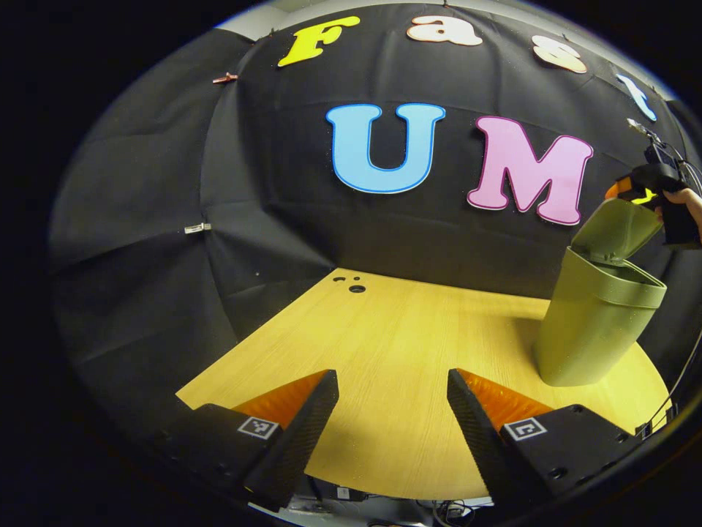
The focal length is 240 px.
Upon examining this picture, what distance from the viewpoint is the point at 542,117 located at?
34.5cm

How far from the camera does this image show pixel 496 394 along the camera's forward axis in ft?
0.30

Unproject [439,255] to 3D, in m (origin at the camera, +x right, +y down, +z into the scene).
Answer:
(0.278, -0.029, 0.699)

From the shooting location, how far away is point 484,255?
633 mm

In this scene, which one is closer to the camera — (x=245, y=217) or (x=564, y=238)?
(x=564, y=238)

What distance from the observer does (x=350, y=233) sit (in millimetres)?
786

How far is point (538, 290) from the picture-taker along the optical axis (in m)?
0.60

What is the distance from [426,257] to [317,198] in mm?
424

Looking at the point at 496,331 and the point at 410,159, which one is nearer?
the point at 496,331

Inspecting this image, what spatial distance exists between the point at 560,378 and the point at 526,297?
46.8 centimetres

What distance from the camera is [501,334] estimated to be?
499mm

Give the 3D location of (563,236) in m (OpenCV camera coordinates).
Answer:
(0.619, -0.102, 0.477)

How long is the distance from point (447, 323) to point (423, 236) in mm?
307

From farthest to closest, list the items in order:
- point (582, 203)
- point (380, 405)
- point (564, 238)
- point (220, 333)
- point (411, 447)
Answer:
point (220, 333)
point (564, 238)
point (582, 203)
point (380, 405)
point (411, 447)

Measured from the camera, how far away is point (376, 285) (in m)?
0.82

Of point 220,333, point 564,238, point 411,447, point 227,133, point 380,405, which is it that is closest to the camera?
point 411,447

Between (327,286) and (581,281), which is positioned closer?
(581,281)

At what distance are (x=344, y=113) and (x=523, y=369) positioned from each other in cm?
91.8

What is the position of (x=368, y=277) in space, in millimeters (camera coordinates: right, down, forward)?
(65, 58, 888)

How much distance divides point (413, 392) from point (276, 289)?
0.72 meters

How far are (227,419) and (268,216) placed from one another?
0.87m

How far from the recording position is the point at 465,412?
0.09 m

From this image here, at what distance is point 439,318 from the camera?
0.60m
